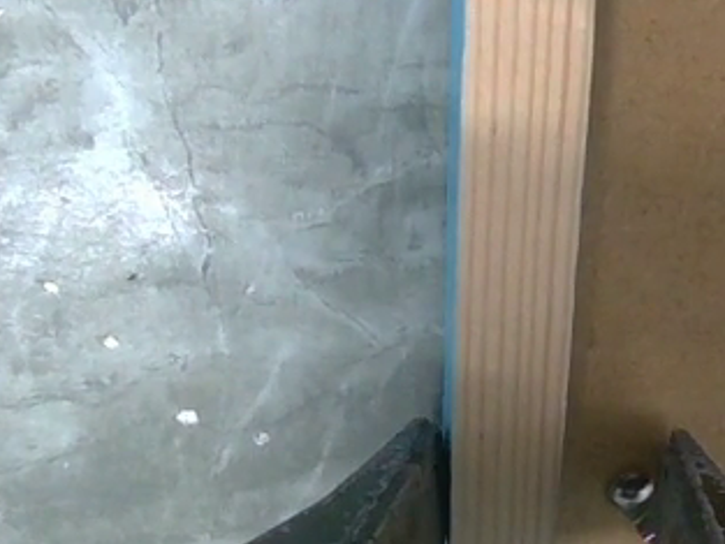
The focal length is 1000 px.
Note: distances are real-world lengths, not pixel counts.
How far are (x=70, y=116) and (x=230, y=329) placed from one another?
3.5 cm

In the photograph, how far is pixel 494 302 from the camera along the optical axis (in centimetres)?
14.2

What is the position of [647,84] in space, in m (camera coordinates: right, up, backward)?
(0.038, 0.026, -0.132)

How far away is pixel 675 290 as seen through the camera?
144 mm

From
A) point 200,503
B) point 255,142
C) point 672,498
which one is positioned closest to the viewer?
point 672,498

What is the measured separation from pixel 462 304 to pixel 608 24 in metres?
0.043

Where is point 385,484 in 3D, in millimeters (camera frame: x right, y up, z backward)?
(3, -24, -116)

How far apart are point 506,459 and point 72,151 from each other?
7.3 centimetres

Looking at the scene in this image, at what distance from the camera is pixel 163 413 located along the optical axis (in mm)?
156

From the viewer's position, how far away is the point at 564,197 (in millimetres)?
137

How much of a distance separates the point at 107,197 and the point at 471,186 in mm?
48

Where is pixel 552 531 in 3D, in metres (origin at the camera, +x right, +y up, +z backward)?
(0.031, -0.042, -0.158)

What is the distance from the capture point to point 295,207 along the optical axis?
14.3 centimetres

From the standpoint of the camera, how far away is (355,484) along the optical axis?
11.7 cm

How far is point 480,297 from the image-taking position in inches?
5.60

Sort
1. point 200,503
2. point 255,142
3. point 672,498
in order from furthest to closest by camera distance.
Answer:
point 200,503 > point 255,142 > point 672,498

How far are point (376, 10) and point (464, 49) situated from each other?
0.012 m

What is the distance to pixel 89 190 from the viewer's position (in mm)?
143

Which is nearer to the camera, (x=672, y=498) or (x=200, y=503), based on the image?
(x=672, y=498)

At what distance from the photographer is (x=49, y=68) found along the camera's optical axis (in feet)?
0.449

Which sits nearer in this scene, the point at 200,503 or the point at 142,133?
the point at 142,133

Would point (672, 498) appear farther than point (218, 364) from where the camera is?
No
